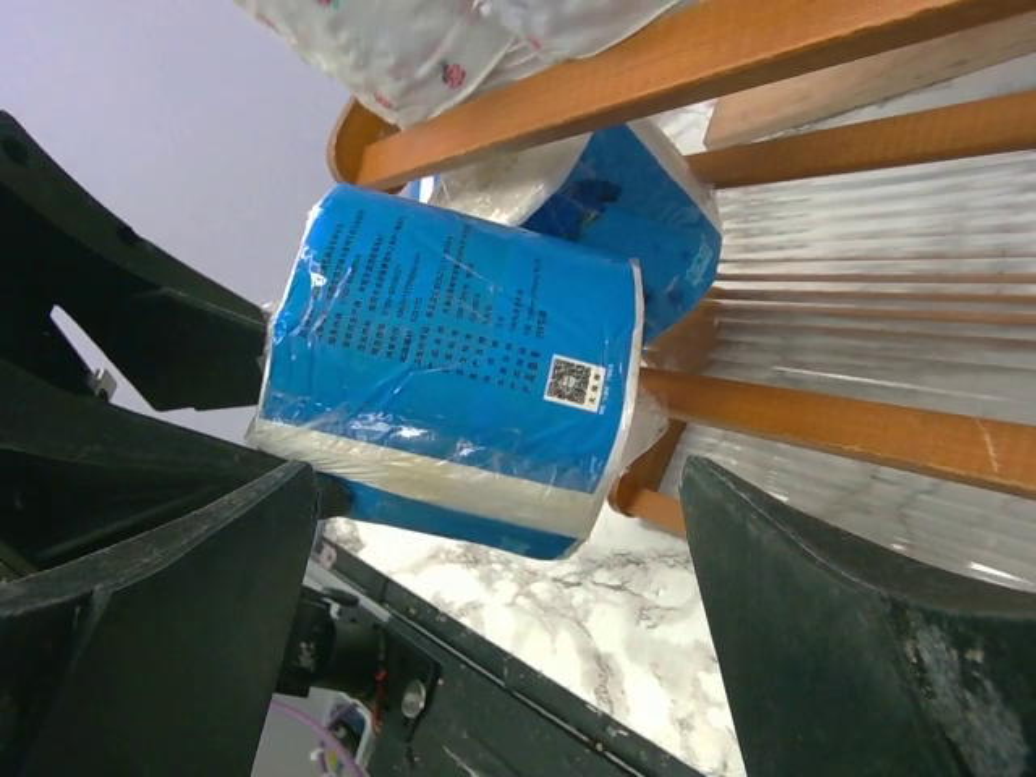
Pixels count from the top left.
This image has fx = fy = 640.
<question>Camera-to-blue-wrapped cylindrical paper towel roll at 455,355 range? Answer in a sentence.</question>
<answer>The blue-wrapped cylindrical paper towel roll at 455,355 sits about 6.7 in away.</answer>
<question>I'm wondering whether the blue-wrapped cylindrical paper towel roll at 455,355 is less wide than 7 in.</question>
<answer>yes</answer>
